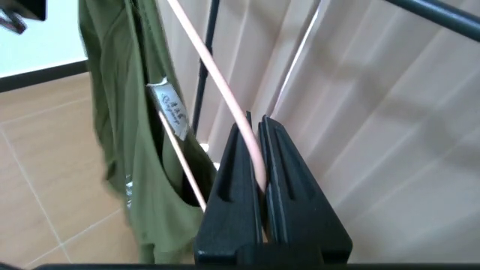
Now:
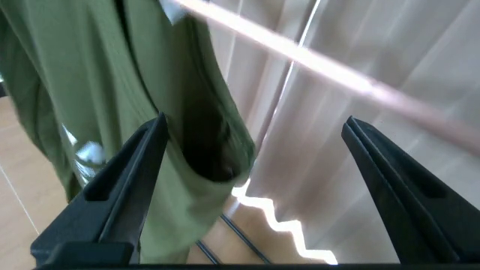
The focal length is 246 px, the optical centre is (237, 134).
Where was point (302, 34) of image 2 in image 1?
[297, 52]
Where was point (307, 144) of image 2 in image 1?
[298, 150]
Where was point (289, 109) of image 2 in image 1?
[284, 117]
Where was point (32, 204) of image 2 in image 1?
[42, 191]
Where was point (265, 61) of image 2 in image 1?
[263, 73]
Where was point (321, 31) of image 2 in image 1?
[313, 51]
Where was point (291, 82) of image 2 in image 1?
[286, 93]
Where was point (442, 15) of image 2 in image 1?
[412, 46]
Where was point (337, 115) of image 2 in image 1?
[325, 125]
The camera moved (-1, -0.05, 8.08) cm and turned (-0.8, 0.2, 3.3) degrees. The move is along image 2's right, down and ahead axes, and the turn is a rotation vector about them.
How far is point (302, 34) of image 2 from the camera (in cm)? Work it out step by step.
In image 1: (297, 52)
Lens distortion: small
Corrected for the turn = (297, 52) rotated by (0.8, -0.2, -3.3) degrees = (291, 45)
Shift in x = 291 - 302 = -11 px
Pixels from centre = 291 - 237 = 54 px
Depth = (focal length * move right - pixels from centre * move ahead) / shift = (246 * (-1) - 54 * 8.08) / (-11) = (-246 - 436.32) / (-11) = -682.32 / (-11) = 62.0 cm
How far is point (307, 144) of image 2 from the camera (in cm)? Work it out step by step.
In image 1: (298, 150)
Lens distortion: small
Corrected for the turn = (298, 150) rotated by (0.8, -0.2, -3.3) degrees = (298, 143)
Shift in x = 298 - 307 = -9 px, too small to triangulate
Depth ≈ 83.0 cm
